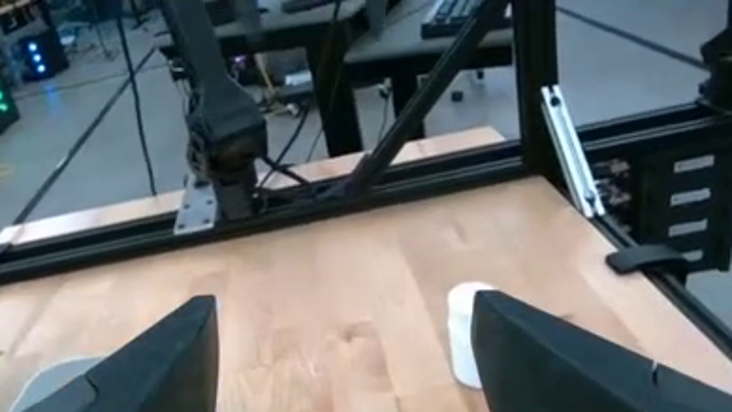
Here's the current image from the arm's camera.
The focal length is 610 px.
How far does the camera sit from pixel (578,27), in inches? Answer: Close to 180.2 in.
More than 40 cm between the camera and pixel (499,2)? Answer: Yes.
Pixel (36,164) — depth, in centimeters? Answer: 398.9 cm from the camera.
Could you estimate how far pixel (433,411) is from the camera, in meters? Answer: I'd estimate 0.460 m.
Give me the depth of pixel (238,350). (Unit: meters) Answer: Its depth is about 0.550 m.
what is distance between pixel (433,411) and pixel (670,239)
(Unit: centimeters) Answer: I'd say 50.7 cm.
